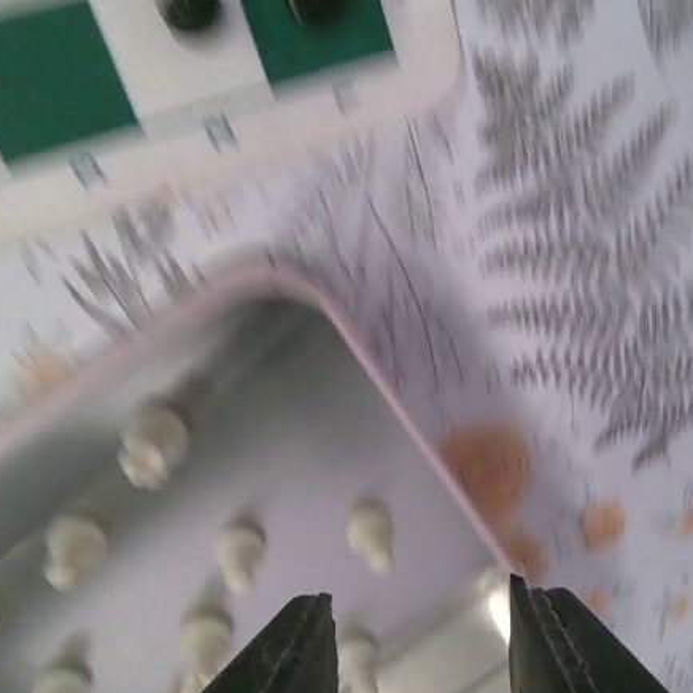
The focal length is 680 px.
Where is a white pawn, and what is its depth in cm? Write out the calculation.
Location: (77, 539)
Opposite edges: (74, 586), (77, 516)
Size in the image = √((77 − 74)² + (586 − 516)²) = 70 px
Physical size ≈ 2.2 cm
Distance = focal length × physical size ÷ size in the image = 680 × 2.2 ÷ 70 = 21.4 cm
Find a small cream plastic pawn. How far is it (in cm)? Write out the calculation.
Location: (372, 520)
Opposite edges: (370, 496), (370, 568)
Size in the image = 568 − 496 = 72 px
Physical size ≈ 2.6 cm
Distance = focal length × physical size ÷ size in the image = 680 × 2.6 ÷ 72 = 24.6 cm
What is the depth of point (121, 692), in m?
0.227
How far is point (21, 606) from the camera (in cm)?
21.1
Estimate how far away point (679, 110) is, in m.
0.222
